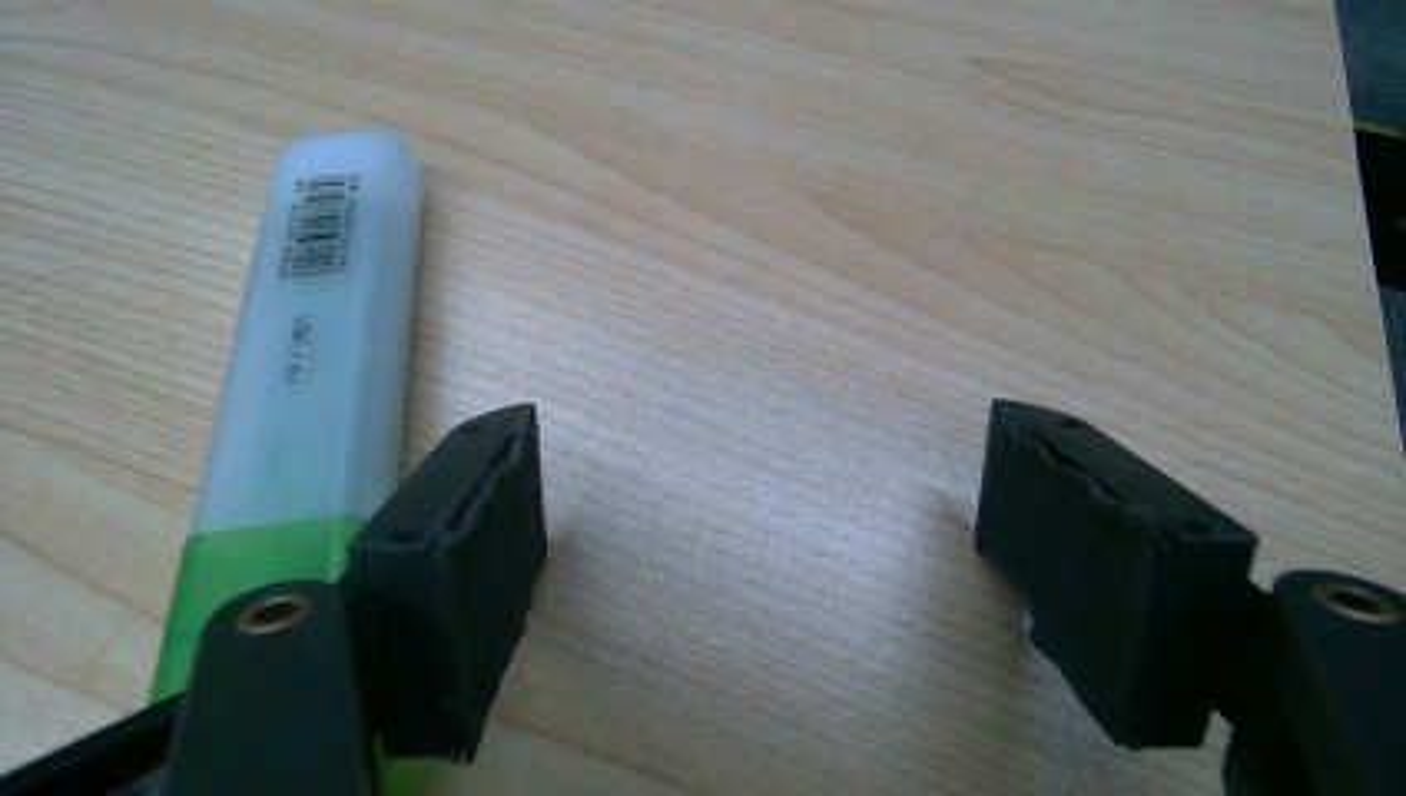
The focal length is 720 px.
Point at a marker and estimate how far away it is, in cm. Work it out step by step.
Location: (306, 439)
Edge pixels: (221, 402), (399, 444)
Apparent size = sqrt((399 - 221)^2 + (444 - 402)^2) = 183 px
Actual size: about 2.5 cm
Distance from the camera = focal length * actual size / apparent size = 720 * 2.5 / 183 = 9.8 cm
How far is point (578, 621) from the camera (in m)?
0.10
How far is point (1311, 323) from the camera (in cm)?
12.6
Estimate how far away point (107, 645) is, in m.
0.10
